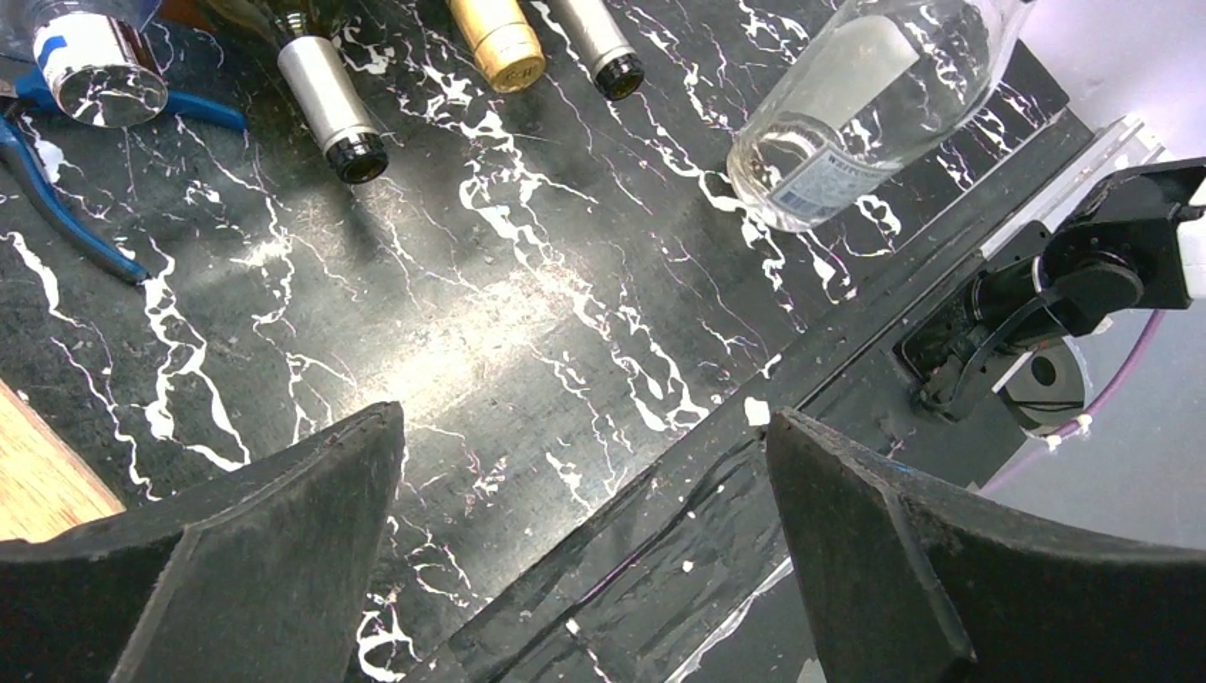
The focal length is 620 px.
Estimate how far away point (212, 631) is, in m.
0.076
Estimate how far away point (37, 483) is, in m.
0.290
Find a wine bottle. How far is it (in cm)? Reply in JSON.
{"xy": [295, 34], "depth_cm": 29.8}
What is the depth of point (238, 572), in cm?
8.2
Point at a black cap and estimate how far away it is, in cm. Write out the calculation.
Pixel: (622, 77)
Opposite edges: (603, 94), (639, 58)
Size in pixels = sqrt((639 - 603)**2 + (94 - 58)**2) = 51 px
Actual size ~ 2.8 cm
Distance = focal length * actual size / size in pixels = 620 * 2.8 / 51 = 34.0 cm
